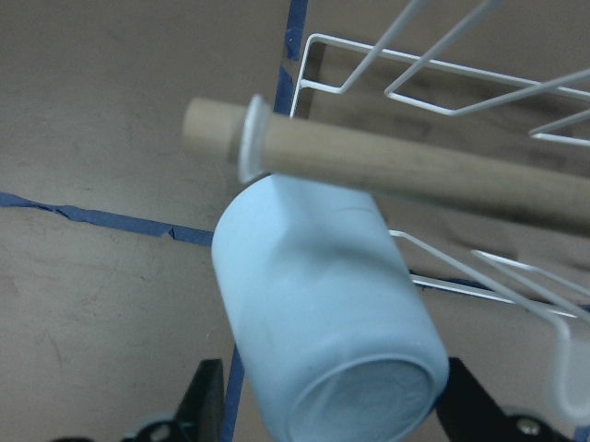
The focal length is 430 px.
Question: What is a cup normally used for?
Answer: Holding drinks

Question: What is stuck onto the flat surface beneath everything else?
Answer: Strips of blue tape

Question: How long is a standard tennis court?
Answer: About 23.8 metres

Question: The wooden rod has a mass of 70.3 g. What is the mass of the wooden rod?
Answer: 70.3 g

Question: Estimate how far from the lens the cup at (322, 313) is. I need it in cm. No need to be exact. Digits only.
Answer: 12

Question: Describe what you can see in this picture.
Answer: A light blue cup is between the dark fingers of a gripper, beside a white wire rack with a round wooden rod across it. The rack is on a grey-brown surface marked with strips of blue tape.

